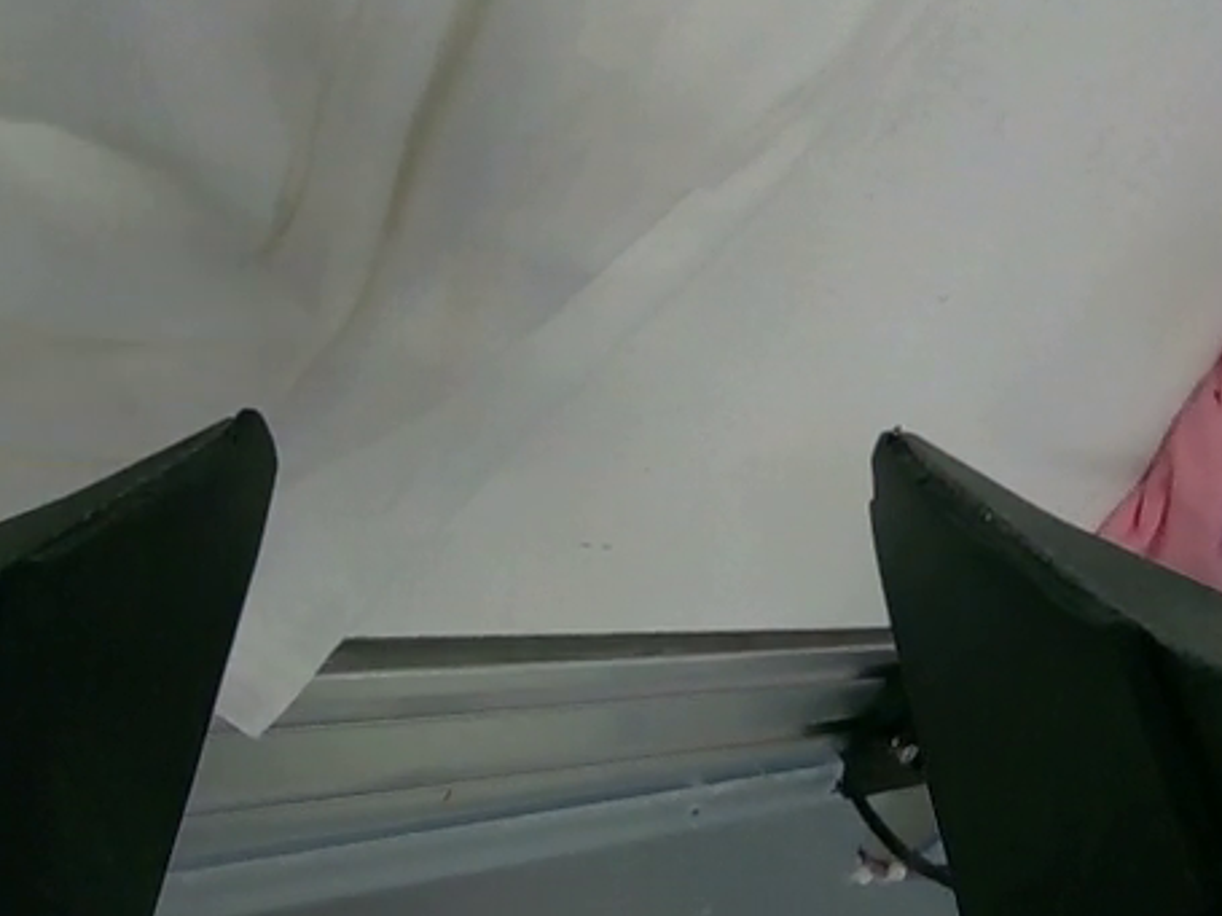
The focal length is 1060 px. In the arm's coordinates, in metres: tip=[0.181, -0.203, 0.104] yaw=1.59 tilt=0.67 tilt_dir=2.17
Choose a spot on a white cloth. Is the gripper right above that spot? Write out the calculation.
White cloth: pixel (388, 20)
Going straight down, the gripper lands at: (331, 209)
Gap right in the image ~ 0.016 m
Gap up in the image ~ 0.037 m
Image right, in the arm's axes = (cos(yaw), sin(yaw)) = (cos(1.59), sin(1.59)) = (-0.019, 1.000)
Image up, in the arm's axes = (-sin(yaw), cos(yaw)) = (-1.000, -0.019)
Move = gap right * image right + gap up * image up = 0.016 * (-0.019, 1.000) + 0.037 * (-1.000, -0.019) = (-0.037, 0.015) m
Goal = tip + move = (0.181, -0.203) + (-0.037, 0.015) = (0.144, -0.188) m
Length of the move = sqrt((-0.037)**2 + 0.015**2) = 0.040 m
Lined up (within 0.02 m)? 0.040 >= 0.02, so no
